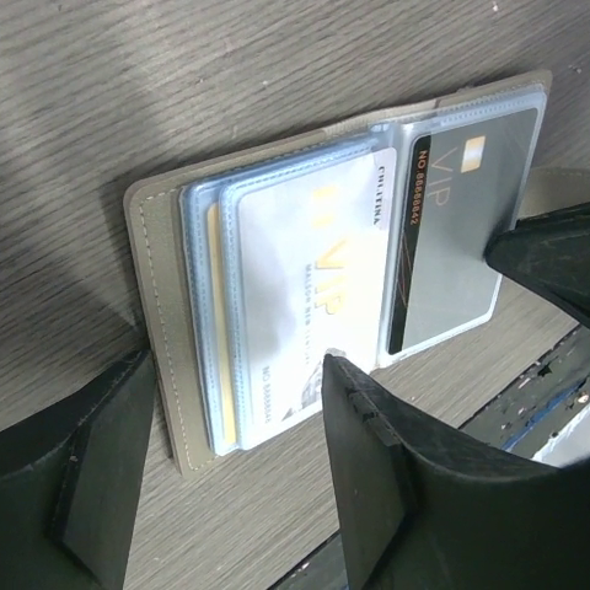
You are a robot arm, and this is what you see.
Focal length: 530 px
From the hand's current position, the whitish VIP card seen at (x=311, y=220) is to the right.
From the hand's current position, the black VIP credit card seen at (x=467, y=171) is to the right.
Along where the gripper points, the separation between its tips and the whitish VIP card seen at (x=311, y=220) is 2.7 centimetres.
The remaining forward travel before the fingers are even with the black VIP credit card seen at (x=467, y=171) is 6.1 centimetres.
